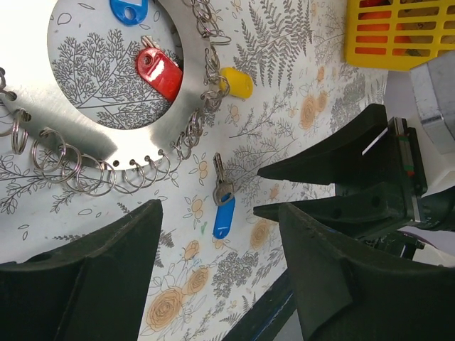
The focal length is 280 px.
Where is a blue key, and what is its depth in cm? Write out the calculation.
Location: (139, 14)
Opposite edges: (114, 12), (147, 12)
Apparent size = 147 - 114 = 33 px
True size: about 2.0 cm
Distance = focal length * true size / apparent size = 280 * 2.0 / 33 = 17.0 cm
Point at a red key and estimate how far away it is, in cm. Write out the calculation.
Location: (155, 67)
Opposite edges: (139, 53), (179, 89)
Apparent size = sqrt((179 - 139)^2 + (89 - 53)^2) = 54 px
True size: about 3.7 cm
Distance = focal length * true size / apparent size = 280 * 3.7 / 54 = 19.2 cm
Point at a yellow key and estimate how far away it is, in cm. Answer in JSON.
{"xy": [240, 82], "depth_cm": 24.9}
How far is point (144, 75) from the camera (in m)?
0.184
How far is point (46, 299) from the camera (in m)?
0.054
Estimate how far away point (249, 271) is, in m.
0.352
